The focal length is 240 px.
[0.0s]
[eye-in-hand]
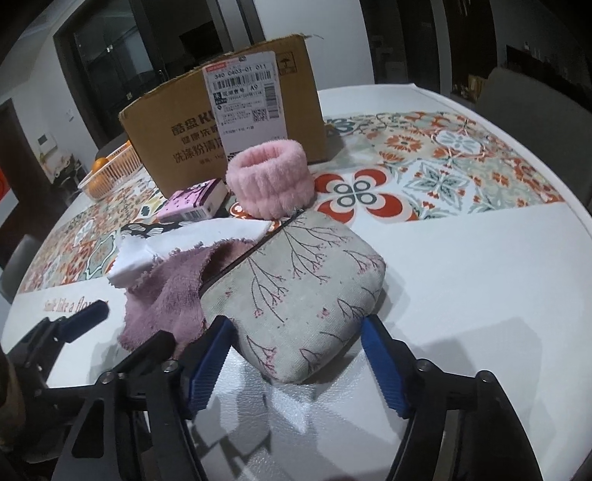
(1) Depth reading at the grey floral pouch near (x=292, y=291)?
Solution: 11.5 centimeters.
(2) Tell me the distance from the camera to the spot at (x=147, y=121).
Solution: 21.0 centimeters.
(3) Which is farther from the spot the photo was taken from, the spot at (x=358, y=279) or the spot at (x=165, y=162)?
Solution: The spot at (x=165, y=162).
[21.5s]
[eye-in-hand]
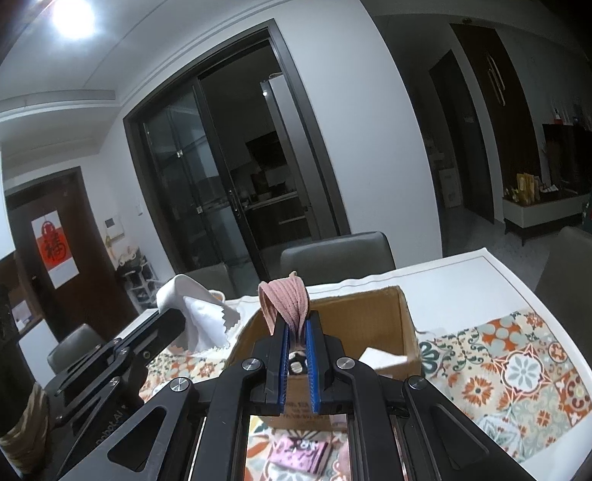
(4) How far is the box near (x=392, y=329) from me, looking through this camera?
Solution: 33.1 centimeters.
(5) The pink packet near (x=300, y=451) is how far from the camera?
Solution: 21.5 centimeters.
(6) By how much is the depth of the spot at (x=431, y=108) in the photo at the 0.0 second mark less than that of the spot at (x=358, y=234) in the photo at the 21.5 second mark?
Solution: 34.7 centimeters.
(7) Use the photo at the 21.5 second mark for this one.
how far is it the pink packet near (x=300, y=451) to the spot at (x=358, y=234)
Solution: 61.0 centimeters.
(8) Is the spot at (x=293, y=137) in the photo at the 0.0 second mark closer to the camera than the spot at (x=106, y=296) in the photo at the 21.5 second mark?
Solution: Yes.
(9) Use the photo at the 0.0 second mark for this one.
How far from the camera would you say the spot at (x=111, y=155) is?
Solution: 57.3 centimeters.
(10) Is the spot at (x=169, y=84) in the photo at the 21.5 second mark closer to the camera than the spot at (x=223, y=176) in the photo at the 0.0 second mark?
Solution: No.
